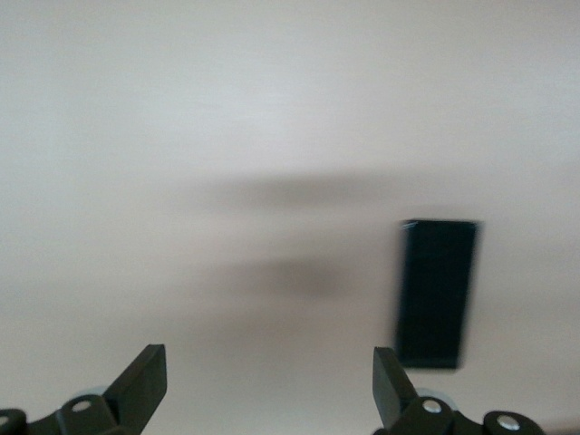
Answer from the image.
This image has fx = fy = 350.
- What's the z-distance of the long black slab phone @ 437,294 from the camera? Answer in a sentence.
- Along the camera's viewing axis, the long black slab phone @ 437,294 is 0.344 m out.
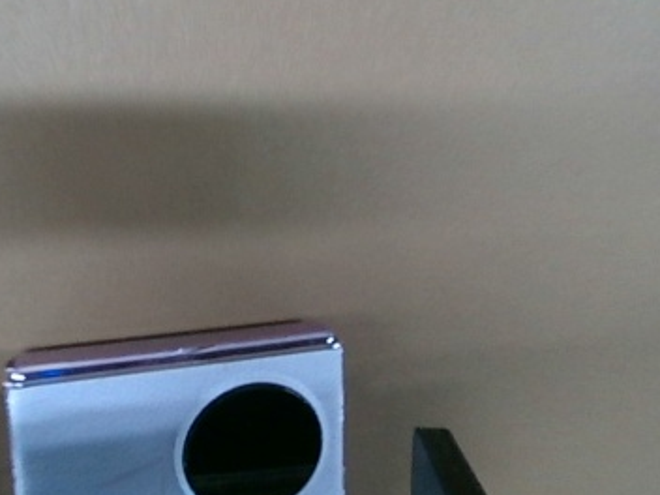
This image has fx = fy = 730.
- What's the z-distance of the lilac-white phone @ 175,469 from the camera? Answer in a sentence.
- Along the camera's viewing axis, the lilac-white phone @ 175,469 is 0.156 m out.
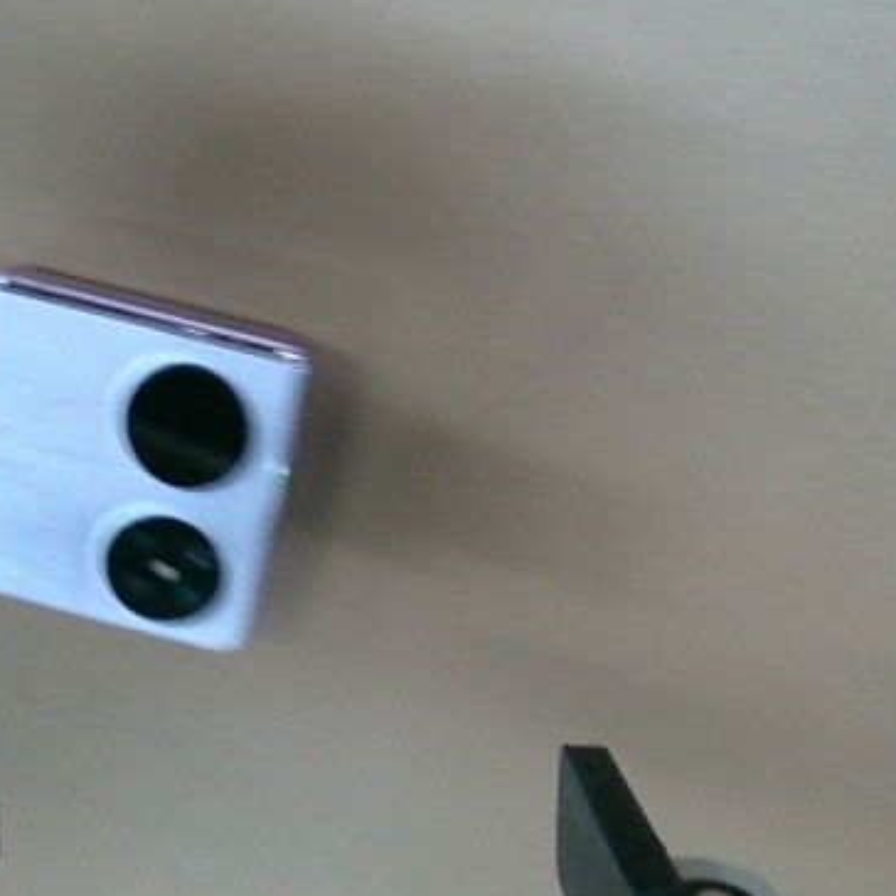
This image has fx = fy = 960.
- What's the z-distance of the lilac-white square phone @ 134,456 from the camera? Answer in a sentence.
- Along the camera's viewing axis, the lilac-white square phone @ 134,456 is 0.220 m out.
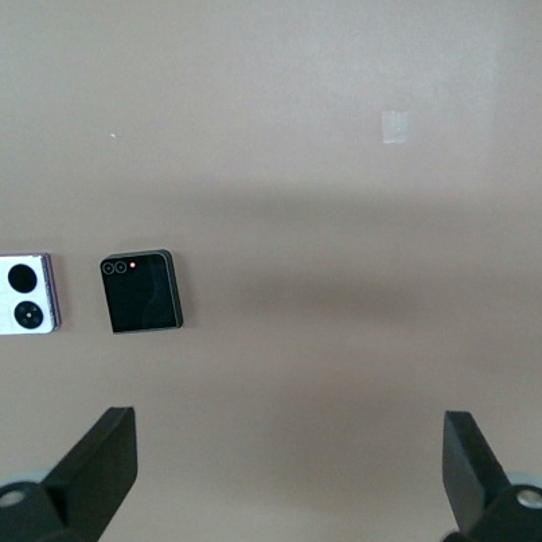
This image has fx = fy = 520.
- What's the z-distance of the small square black folded phone from the camera? Answer in a sentence.
- Along the camera's viewing axis, the small square black folded phone is 0.537 m out.
